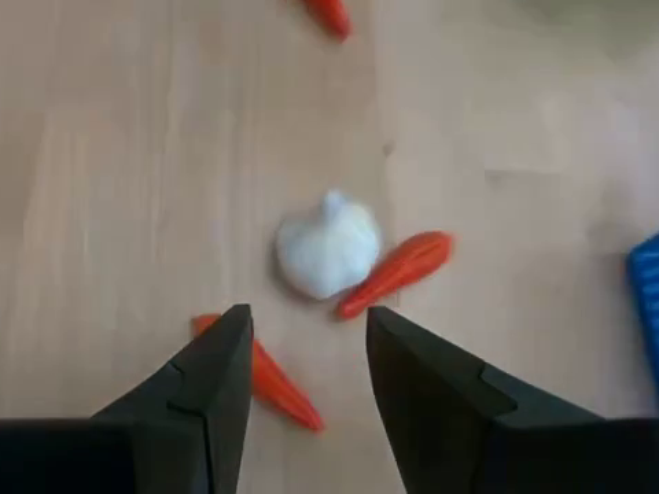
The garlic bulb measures 36 mm across.
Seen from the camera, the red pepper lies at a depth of 149 mm.
